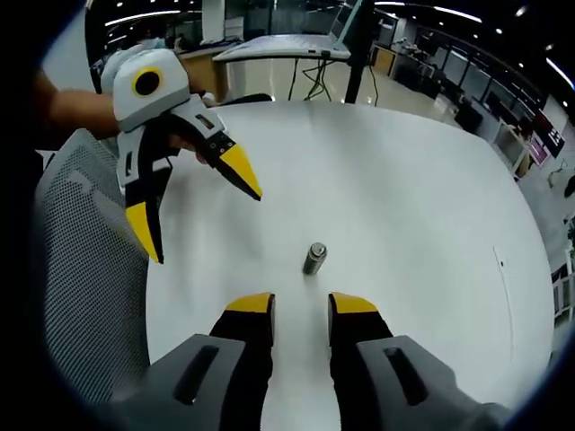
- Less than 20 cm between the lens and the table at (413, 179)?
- no
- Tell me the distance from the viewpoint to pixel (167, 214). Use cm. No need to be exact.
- 22 cm.
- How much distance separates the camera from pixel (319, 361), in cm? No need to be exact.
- Its depth is about 14 cm.
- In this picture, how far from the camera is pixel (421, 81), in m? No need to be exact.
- Somewhere near 3.13 m.
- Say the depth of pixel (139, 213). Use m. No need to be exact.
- Around 0.11 m.
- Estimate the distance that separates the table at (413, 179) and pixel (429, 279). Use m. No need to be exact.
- About 0.18 m.
